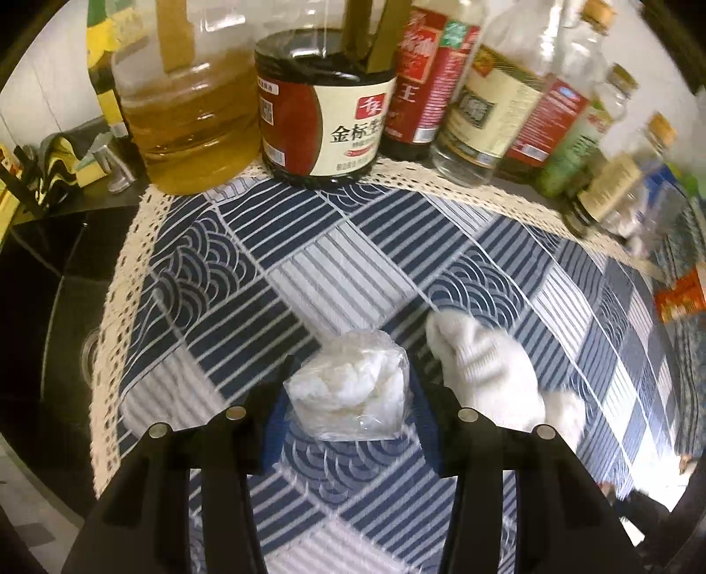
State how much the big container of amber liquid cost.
Can't tell from the photo
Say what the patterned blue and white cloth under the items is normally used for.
Covering and protecting a surface
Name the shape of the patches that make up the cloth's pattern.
Diamonds
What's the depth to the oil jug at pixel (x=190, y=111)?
13.1 centimeters.
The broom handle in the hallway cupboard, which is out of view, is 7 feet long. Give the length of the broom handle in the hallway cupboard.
7 feet
